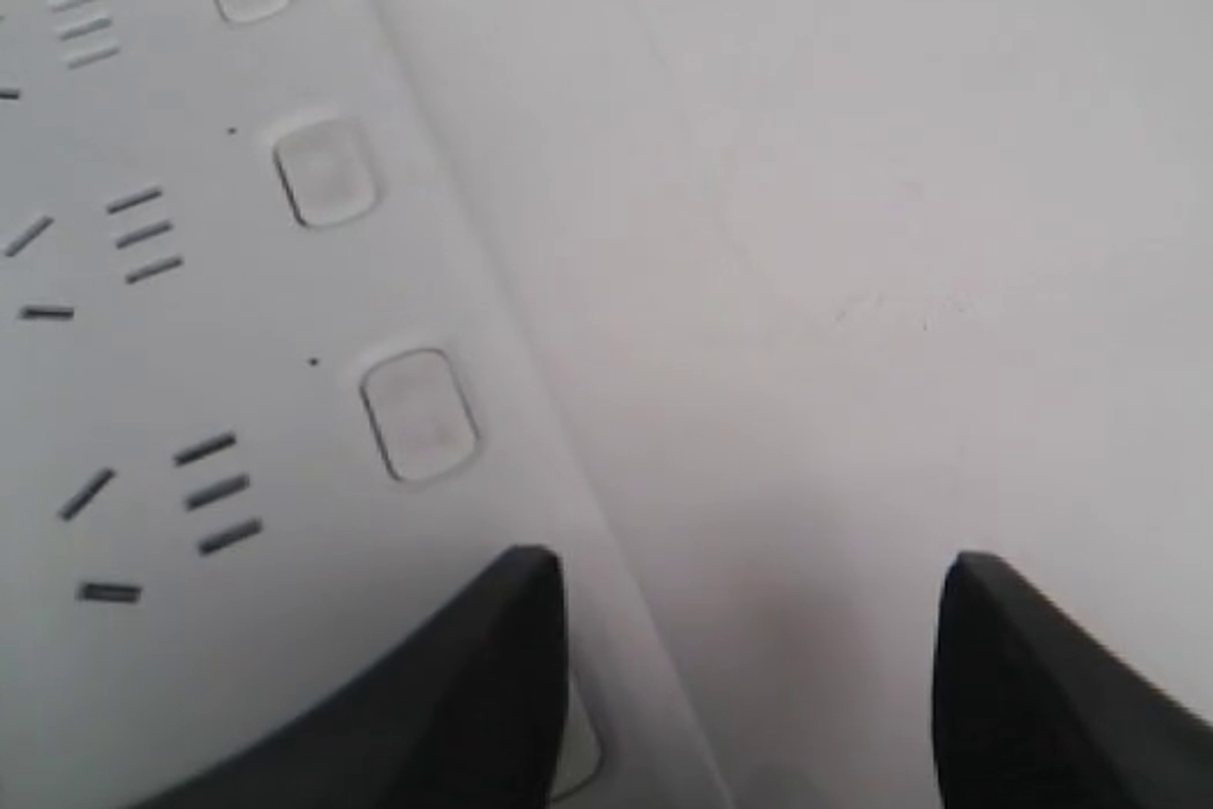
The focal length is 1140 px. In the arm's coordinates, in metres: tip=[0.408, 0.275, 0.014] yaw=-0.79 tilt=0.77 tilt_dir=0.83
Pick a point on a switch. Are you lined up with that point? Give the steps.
Switch: pixel (412, 398)
Spot straight below the gripper: (755, 729)
Offset right in the image ≈ -0.042 m
Offset up in the image ≈ 0.036 m
Image right, in the arm's axes = (cos(yaw), sin(yaw)) = (cos(-0.79), sin(-0.79)) = (0.704, -0.710)
Image up, in the arm's axes = (-sin(yaw), cos(yaw)) = (0.710, 0.704)
Move = offset right × image right + offset up × image up = -0.042 × (0.704, -0.710) + 0.036 × (0.710, 0.704) = (-0.004, 0.055) m
Target = tip + move = (0.408, 0.275) + (-0.004, 0.055) = (0.404, 0.330) m
Distance to move = √((-0.004)² + 0.055²) = 0.055 m
Lined up (within 0.02 m)? 0.055 ≥ 0.02, so no
